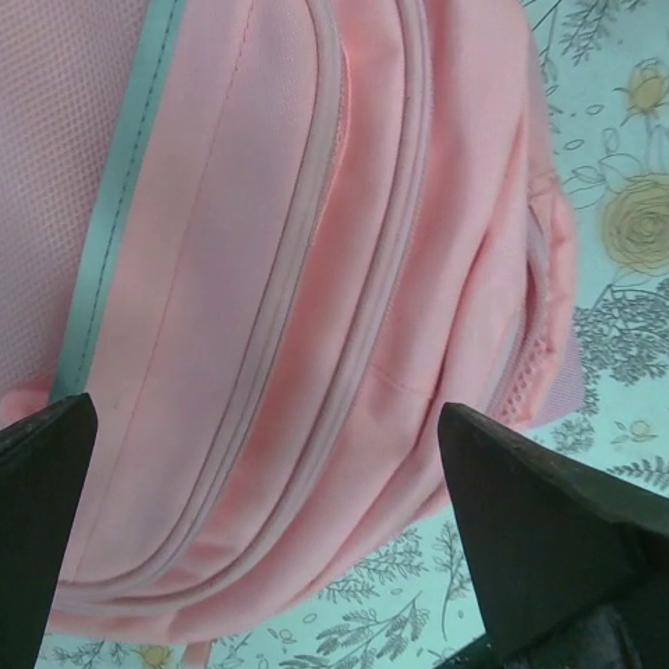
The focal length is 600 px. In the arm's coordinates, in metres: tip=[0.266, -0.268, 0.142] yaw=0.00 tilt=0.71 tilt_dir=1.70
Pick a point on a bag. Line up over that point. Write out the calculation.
Bag: pixel (234, 181)
Spot straight below the gripper: (277, 375)
Gap right in the image ≈ -0.012 m
Gap up in the image ≈ 0.060 m
Image right, in the arm's axes = (cos(yaw), sin(yaw)) = (cos(0.00), sin(0.00)) = (1.000, 0.000)
Image up, in the arm's axes = (-sin(yaw), cos(yaw)) = (0.000, 1.000)
Move = gap right × image right + gap up × image up = -0.012 × (1.000, 0.000) + 0.060 × (0.000, 1.000) = (-0.012, 0.060) m
Target = tip + move = (0.266, -0.268) + (-0.012, 0.060) = (0.254, -0.208) m
Distance to move = √((-0.012)² + 0.060²) = 0.061 m
Lined up before moving (within 0.02 m)? 0.061 ≥ 0.02, so no
